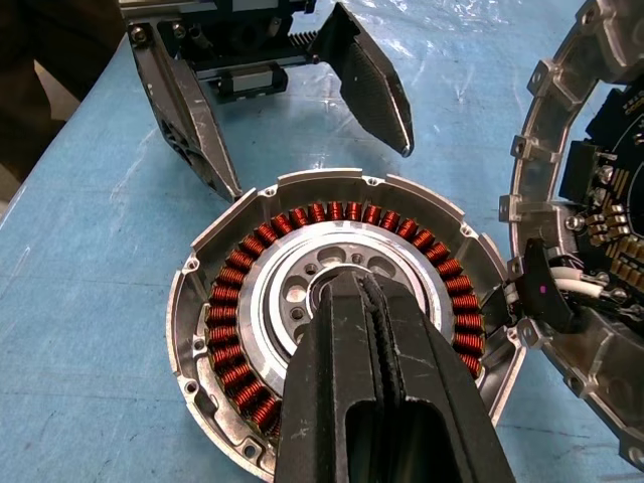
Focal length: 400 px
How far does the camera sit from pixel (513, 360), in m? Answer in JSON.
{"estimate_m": 0.108}
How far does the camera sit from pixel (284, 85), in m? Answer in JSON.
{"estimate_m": 0.194}
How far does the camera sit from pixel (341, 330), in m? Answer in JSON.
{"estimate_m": 0.068}
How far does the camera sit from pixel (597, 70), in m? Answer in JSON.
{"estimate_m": 0.095}
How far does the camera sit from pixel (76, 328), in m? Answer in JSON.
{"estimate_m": 0.150}
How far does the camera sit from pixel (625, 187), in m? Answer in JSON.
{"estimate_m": 0.091}
